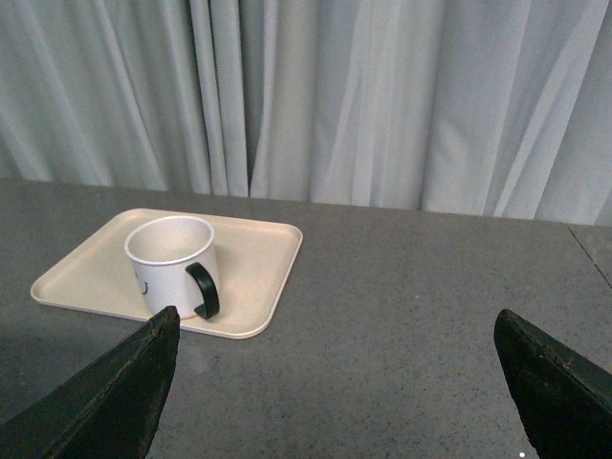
Is the spot at pixel (473, 115) farther from the camera than the spot at pixel (78, 336)?
A: No
B: Yes
B

Compare the depth of the spot at pixel (210, 437) and the spot at pixel (166, 344). Which is farther?
A: the spot at pixel (166, 344)
B: the spot at pixel (210, 437)
B

What's the distance to the spot at pixel (419, 231) from the camera position?
A: 59.1 centimetres
B: 88.6 centimetres
A

Which one is more in the foreground, the spot at pixel (218, 387) or the spot at pixel (575, 333)?
A: the spot at pixel (218, 387)
B: the spot at pixel (575, 333)
A

